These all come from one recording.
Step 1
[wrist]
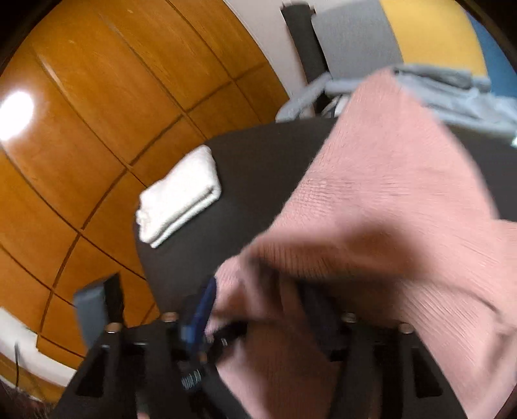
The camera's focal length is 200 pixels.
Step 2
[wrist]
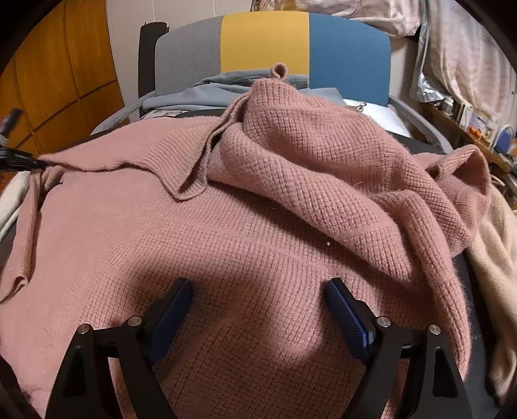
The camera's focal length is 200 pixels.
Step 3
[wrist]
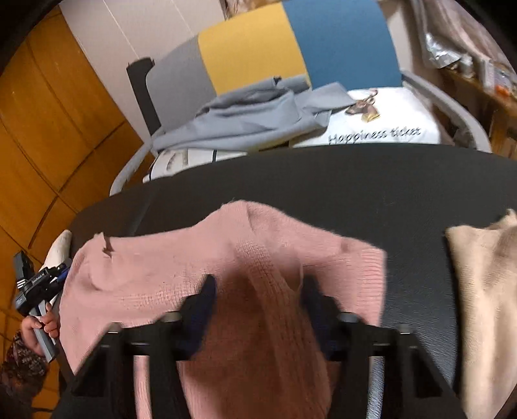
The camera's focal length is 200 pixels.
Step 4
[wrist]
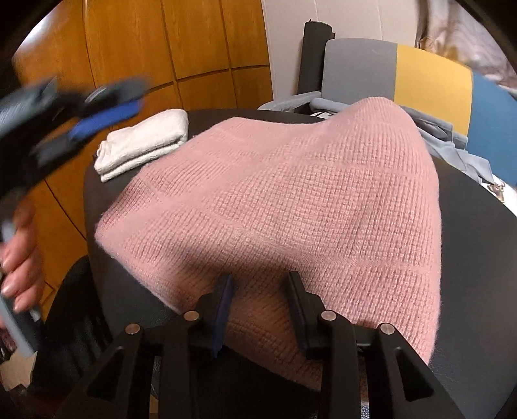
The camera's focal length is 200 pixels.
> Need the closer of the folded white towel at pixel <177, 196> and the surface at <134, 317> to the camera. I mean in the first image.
the folded white towel at pixel <177, 196>
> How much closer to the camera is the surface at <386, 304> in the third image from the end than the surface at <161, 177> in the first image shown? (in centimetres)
77.1 centimetres
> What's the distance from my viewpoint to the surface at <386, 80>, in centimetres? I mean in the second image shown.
55.6 centimetres
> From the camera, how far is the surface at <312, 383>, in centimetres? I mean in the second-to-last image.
8.4 centimetres
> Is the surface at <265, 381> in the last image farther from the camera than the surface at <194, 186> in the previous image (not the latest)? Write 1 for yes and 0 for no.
0
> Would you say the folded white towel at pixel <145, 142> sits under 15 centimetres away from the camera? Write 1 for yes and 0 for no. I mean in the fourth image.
0
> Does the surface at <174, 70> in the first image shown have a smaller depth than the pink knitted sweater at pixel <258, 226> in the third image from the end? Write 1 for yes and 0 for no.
0
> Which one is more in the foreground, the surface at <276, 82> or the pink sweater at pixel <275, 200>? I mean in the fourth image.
the pink sweater at pixel <275, 200>
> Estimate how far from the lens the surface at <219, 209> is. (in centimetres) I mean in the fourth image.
14.0 centimetres
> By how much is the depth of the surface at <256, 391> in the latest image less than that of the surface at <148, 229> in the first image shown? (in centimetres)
31.4 centimetres
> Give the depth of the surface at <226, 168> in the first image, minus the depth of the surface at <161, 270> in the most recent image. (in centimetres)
36.4 centimetres
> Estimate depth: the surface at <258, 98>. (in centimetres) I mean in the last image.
120.2 centimetres
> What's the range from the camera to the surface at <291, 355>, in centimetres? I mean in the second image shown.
8.7 centimetres
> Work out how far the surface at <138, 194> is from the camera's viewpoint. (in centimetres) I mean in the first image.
81.7 centimetres
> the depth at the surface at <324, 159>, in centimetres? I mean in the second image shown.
12.8 centimetres
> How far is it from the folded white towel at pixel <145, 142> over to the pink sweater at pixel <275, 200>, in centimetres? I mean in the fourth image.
36.6 centimetres
